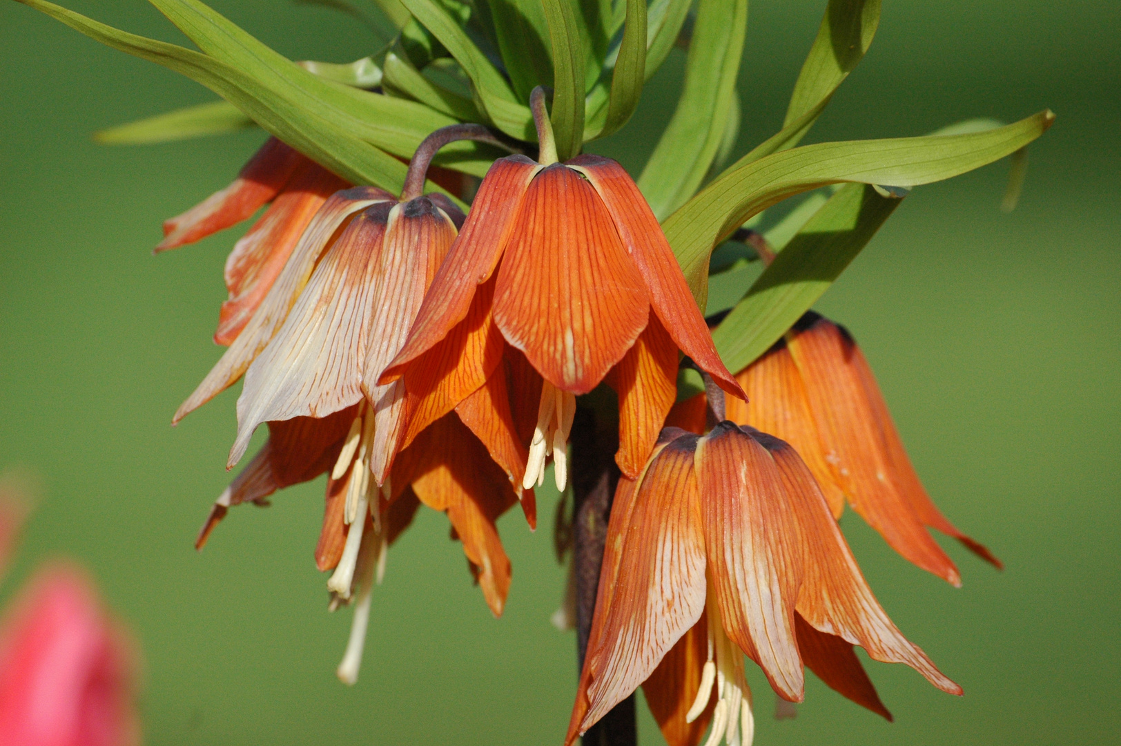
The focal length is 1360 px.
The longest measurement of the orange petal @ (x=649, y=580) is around 0.05 m.
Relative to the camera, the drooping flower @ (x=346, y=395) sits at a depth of 0.23 m.
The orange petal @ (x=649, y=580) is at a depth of 0.23 m.
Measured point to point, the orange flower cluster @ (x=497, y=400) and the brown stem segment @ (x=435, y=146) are 0.05 m apart.
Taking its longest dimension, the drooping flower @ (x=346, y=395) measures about 0.09 m.
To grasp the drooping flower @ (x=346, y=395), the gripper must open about 0.06 m.
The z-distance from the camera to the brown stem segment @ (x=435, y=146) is 0.24 m.
